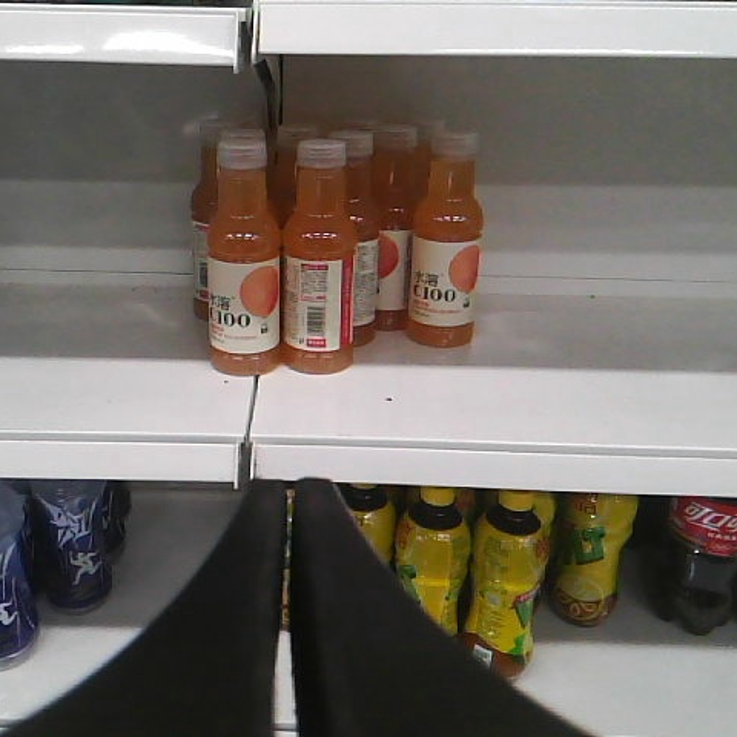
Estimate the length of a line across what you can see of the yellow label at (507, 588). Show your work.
True span: about 5.3 cm
Opposite edges: (475, 584), (536, 593)
Apparent span = sqrt((536 - 475)^2 + (593 - 584)^2) = 62 px
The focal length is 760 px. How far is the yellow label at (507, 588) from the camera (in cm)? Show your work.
Depth = focal length * true span / apparent span = 760 * 5.3 / 62 = 65.0 cm
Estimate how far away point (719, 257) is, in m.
0.840
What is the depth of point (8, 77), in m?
0.795
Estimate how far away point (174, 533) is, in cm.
92.6
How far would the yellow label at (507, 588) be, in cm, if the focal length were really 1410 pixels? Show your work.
Depth = focal length * true span / apparent span = 1410 * 5.3 / 62 = 120.5 cm
